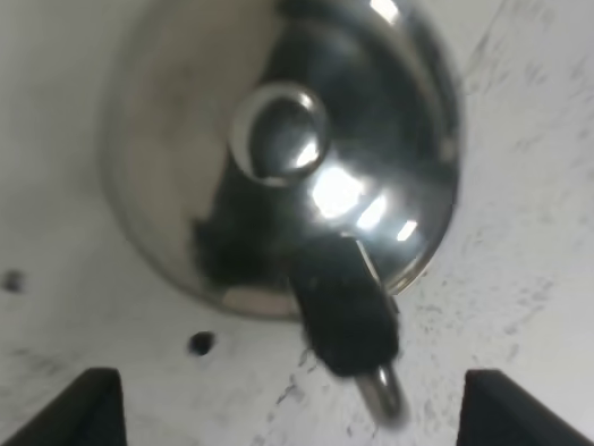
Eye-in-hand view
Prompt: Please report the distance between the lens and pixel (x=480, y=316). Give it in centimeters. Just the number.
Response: 22.6

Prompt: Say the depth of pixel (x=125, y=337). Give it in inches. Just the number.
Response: 9.0

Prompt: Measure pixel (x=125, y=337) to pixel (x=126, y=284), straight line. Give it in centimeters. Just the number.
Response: 1.8

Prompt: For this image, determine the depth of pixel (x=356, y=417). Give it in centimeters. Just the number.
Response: 22.7

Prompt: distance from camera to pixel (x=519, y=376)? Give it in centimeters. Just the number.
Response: 22.5

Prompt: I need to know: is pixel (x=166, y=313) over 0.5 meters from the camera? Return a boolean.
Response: False

